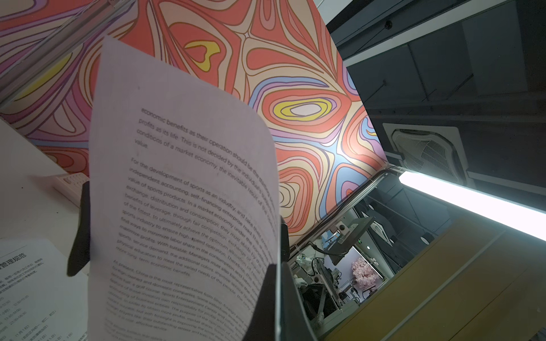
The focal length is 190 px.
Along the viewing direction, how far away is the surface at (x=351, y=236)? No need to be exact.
31 in

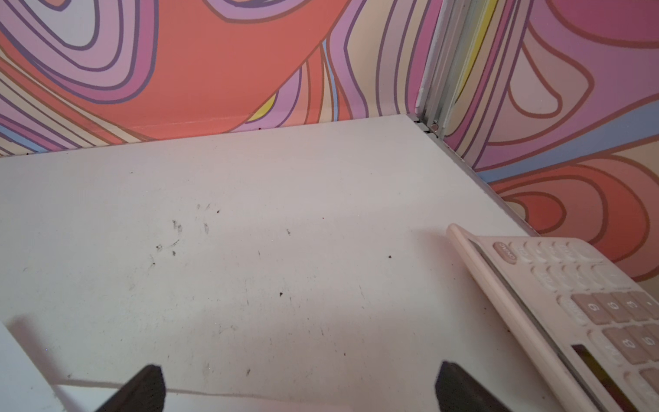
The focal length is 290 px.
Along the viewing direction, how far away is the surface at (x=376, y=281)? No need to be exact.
9 in

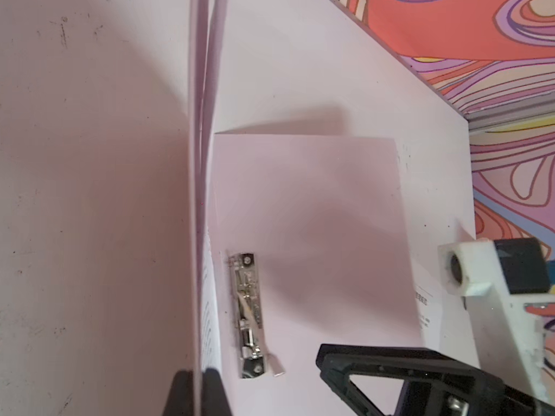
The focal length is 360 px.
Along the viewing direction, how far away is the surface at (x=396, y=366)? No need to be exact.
10 in

